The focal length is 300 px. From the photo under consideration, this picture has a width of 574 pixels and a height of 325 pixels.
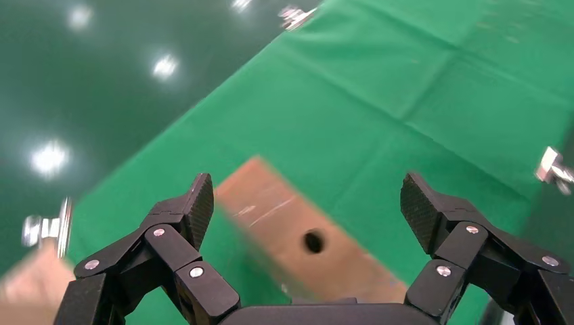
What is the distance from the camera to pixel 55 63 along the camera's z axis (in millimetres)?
610

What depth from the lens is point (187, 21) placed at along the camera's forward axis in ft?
2.274

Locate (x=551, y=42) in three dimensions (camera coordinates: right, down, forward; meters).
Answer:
(0.662, -0.310, 0.735)

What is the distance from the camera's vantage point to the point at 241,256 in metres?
0.480

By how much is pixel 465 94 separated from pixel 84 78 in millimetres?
814

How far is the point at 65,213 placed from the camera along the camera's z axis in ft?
1.606

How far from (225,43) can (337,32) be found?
0.882 ft

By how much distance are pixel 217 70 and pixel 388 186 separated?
0.428 m

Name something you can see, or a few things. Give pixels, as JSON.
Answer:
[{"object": "box", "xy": [270, 217]}]

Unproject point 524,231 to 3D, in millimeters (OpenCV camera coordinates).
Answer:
(420, 117, 517)

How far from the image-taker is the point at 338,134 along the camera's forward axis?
1.926ft

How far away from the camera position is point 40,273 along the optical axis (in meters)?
0.450

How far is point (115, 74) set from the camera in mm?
613

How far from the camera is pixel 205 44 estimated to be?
2.191ft

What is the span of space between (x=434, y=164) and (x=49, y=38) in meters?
0.852

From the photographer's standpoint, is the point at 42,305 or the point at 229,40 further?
the point at 229,40

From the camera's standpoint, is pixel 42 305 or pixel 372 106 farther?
pixel 372 106

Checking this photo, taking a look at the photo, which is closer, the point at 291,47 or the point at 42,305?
the point at 42,305
